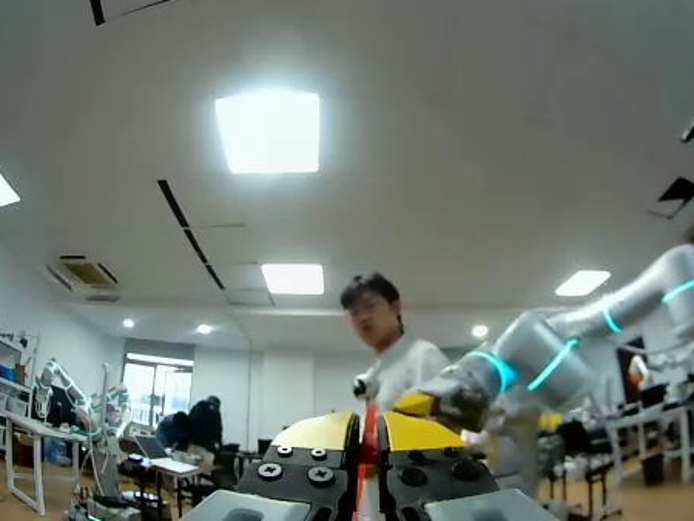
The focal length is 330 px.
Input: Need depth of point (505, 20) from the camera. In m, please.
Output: 1.150 m
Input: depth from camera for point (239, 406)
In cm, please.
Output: 450.7 cm
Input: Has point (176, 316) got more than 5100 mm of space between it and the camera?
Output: Nope
